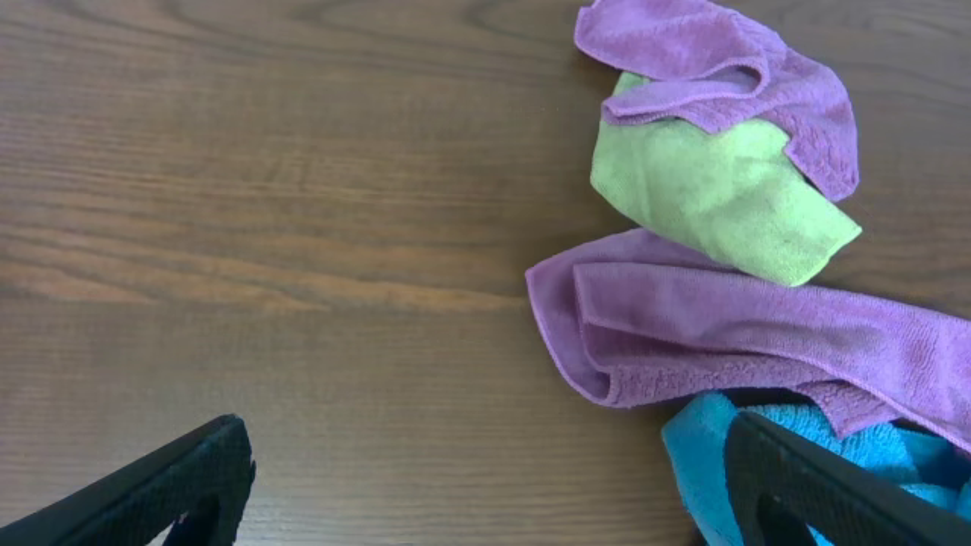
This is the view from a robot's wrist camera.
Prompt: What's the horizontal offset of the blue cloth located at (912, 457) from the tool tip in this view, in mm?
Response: My estimate is 258 millimetres to the right.

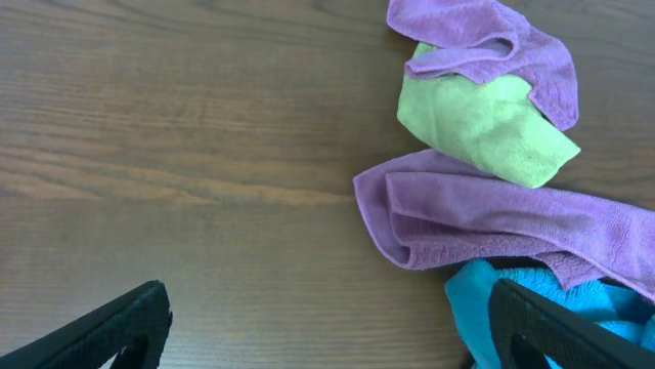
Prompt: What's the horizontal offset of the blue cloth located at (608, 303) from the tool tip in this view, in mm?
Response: My estimate is 249 millimetres to the right.

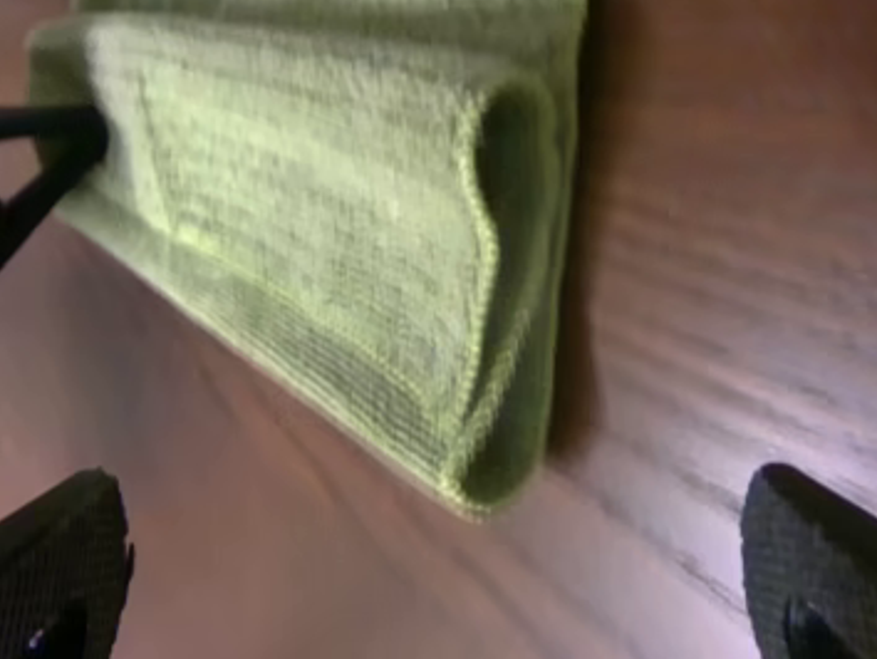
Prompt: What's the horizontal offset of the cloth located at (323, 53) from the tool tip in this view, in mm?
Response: My estimate is 23 millimetres to the left.

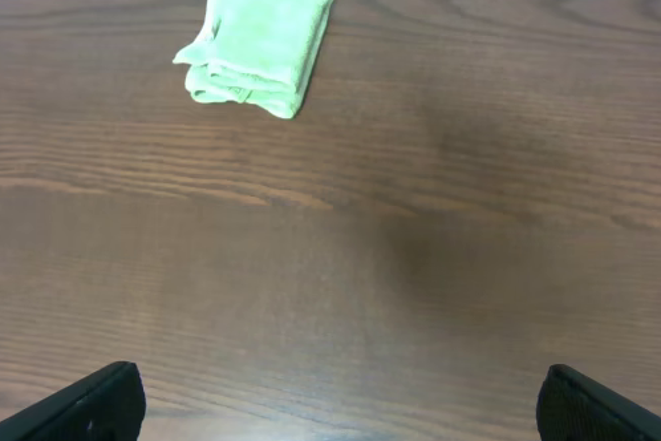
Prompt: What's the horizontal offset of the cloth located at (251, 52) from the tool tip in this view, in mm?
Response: My estimate is 81 millimetres to the left.

